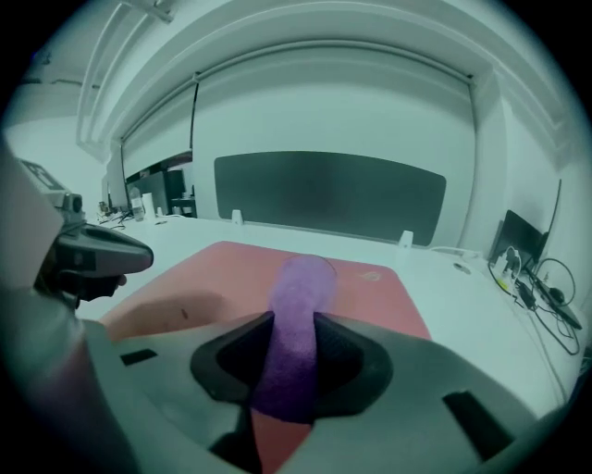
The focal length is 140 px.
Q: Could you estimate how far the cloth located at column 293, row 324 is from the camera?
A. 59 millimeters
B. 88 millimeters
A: B
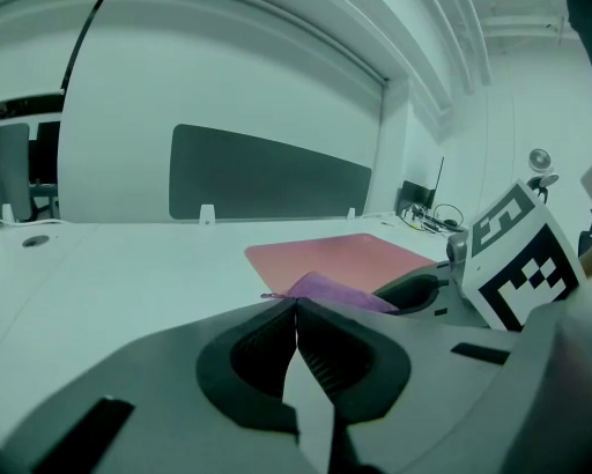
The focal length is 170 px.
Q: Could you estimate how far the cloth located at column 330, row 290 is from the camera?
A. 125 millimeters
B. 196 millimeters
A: B
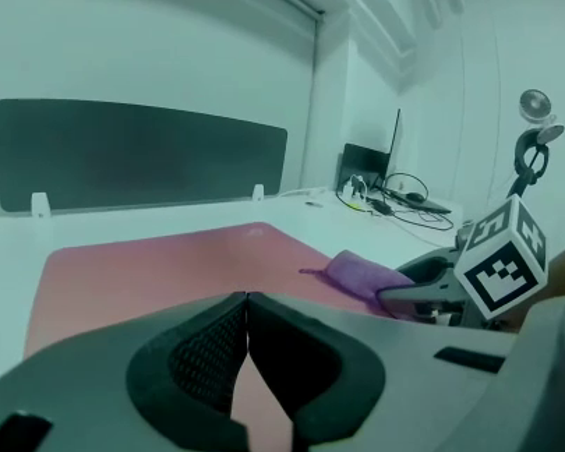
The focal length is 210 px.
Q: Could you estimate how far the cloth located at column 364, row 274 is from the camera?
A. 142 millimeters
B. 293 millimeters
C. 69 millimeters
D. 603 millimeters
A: B
